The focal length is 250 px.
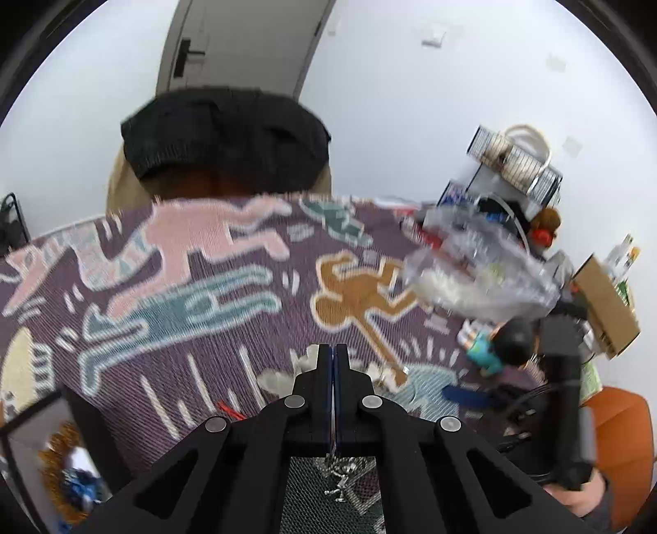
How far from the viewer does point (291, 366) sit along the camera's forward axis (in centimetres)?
21.6

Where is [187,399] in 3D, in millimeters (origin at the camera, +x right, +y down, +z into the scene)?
(-114, 90, 163)

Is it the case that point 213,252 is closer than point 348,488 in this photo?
No

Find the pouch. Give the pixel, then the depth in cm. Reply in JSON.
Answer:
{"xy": [271, 379], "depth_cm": 20.2}

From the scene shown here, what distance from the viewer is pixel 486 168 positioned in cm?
62.6

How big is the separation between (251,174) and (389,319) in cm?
39.2

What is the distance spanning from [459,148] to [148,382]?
95.8cm

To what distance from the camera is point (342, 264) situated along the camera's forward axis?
33.7 centimetres

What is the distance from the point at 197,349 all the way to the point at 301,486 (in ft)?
0.470

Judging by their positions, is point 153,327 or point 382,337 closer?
point 153,327

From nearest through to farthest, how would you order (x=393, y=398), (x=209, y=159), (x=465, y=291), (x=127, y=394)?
(x=127, y=394) → (x=393, y=398) → (x=465, y=291) → (x=209, y=159)

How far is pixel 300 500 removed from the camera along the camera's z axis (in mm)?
135

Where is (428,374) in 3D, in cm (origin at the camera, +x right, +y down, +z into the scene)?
(10.9, 9.9, 25.3)

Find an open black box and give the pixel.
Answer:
[37,423]

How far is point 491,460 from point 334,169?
1329 millimetres

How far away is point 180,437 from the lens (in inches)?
5.51

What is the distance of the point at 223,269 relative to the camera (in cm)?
26.8

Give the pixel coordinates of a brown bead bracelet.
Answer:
[62, 460]

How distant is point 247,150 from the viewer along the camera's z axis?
1.463ft

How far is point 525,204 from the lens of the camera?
0.554 meters
